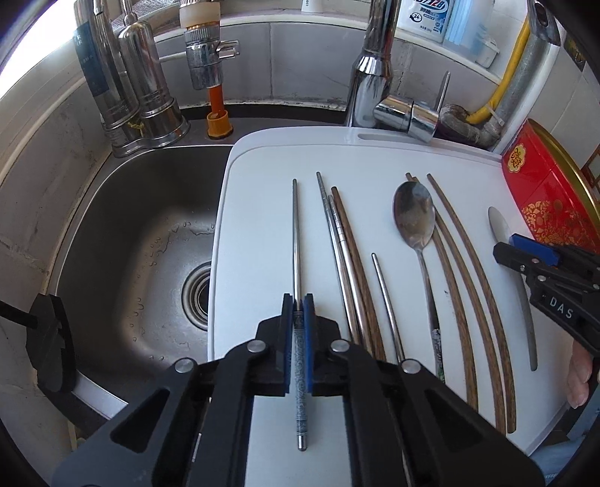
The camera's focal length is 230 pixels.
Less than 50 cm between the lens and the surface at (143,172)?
Yes.
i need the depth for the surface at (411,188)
About 14.9 cm.
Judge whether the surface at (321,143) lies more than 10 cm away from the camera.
Yes.
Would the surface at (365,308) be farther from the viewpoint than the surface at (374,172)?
No.
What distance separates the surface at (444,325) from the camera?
I'd say 12.3 cm.
